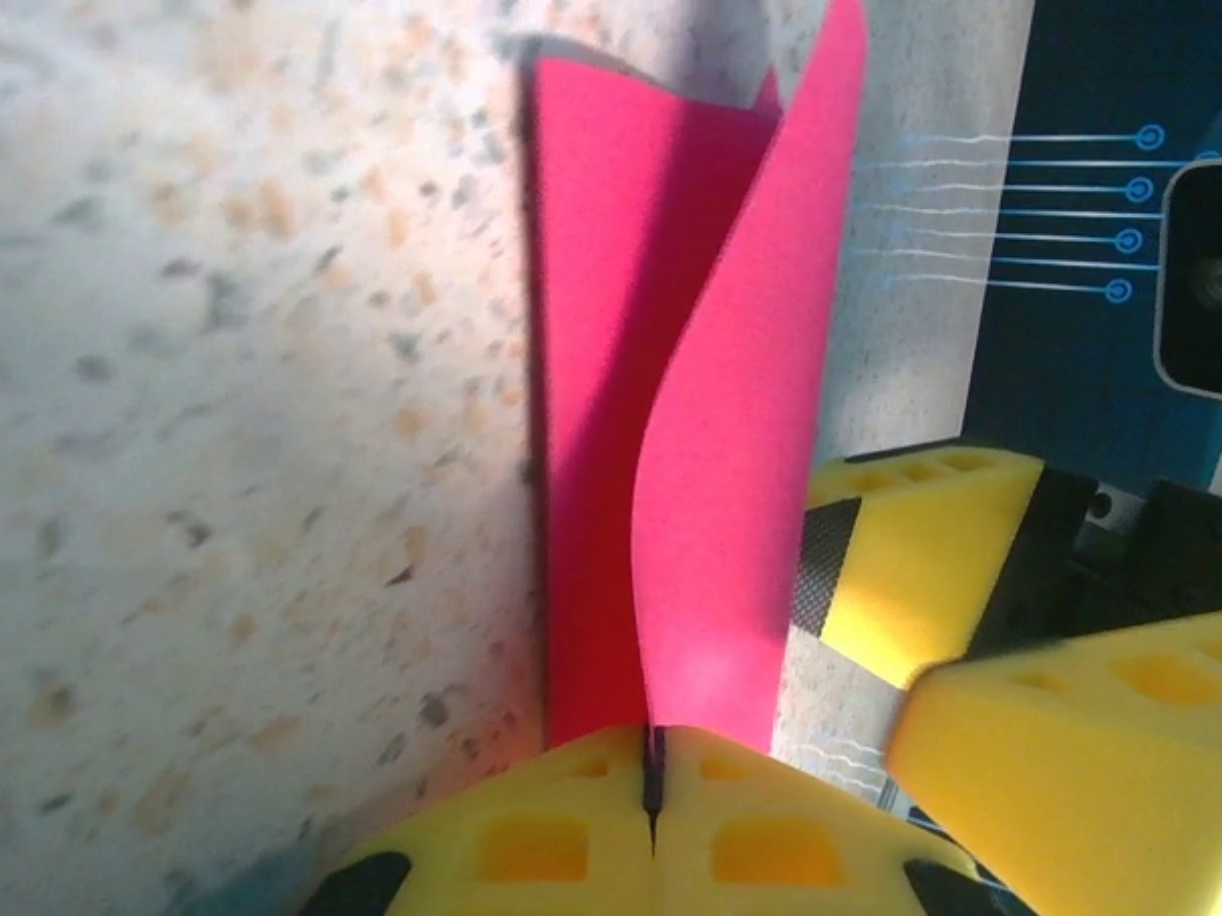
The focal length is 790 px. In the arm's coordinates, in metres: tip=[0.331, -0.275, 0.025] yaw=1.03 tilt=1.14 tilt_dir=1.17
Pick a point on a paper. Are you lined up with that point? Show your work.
Paper: pixel (691, 220)
Spot straight below the gripper: (544, 733)
Offset right in the image ~ 0.024 m
Offset up in the image ~ 0.061 m
Image right, in the arm's axes = (cos(yaw), sin(yaw)) = (cos(1.03), sin(1.03)) = (0.515, 0.857)
Image up, in the arm's axes = (-sin(yaw), cos(yaw)) = (-0.857, 0.515)
Move = offset right * image right + offset up * image up = 0.024 * (0.515, 0.857) + 0.061 * (-0.857, 0.515) = (-0.040, 0.052) m
Target = tip + move = (0.331, -0.275) + (-0.040, 0.052) = (0.291, -0.223) m
Distance to move = sqrt((-0.040)**2 + 0.052**2) = 0.066 m
Lined up (within 0.02 m)? 0.066 >= 0.02, so no
